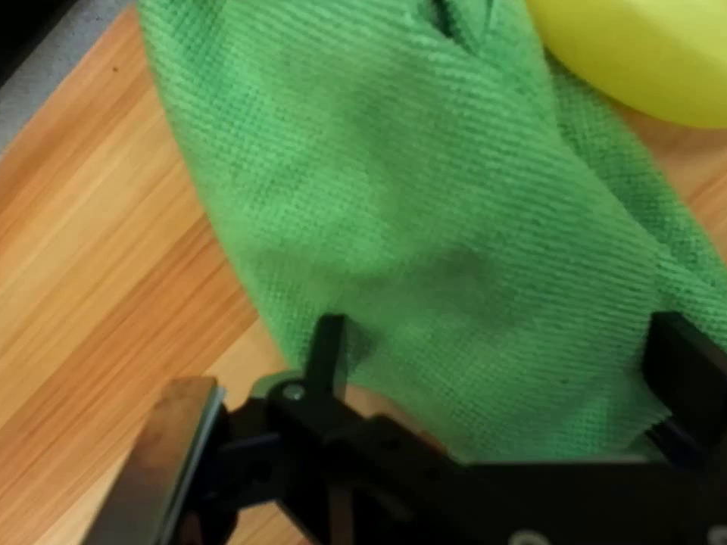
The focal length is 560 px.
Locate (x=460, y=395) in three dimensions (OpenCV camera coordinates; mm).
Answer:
(26, 33, 146)

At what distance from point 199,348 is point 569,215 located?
10.8cm

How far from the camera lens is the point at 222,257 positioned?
0.516 feet

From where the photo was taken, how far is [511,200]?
0.414 ft

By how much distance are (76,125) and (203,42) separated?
0.142ft

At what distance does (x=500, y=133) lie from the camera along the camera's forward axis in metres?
0.123

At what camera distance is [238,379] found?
16.7 centimetres

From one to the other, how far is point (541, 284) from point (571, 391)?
0.033m

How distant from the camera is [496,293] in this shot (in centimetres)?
13.7

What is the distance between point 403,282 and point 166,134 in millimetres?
73

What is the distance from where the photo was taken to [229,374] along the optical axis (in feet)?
0.546

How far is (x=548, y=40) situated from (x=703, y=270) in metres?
0.073

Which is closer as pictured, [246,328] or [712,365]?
[712,365]

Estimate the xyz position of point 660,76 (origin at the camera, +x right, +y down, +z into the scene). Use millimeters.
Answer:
(70, -46, 126)

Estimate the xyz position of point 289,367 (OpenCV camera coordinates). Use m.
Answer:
(-0.021, 0.028, 0.165)

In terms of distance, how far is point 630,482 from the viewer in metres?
0.087

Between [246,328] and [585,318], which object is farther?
[246,328]

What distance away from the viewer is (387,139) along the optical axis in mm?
131

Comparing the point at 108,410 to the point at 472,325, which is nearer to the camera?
the point at 472,325

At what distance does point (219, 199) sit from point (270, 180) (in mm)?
14

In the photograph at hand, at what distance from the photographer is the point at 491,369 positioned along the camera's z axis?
0.143 meters
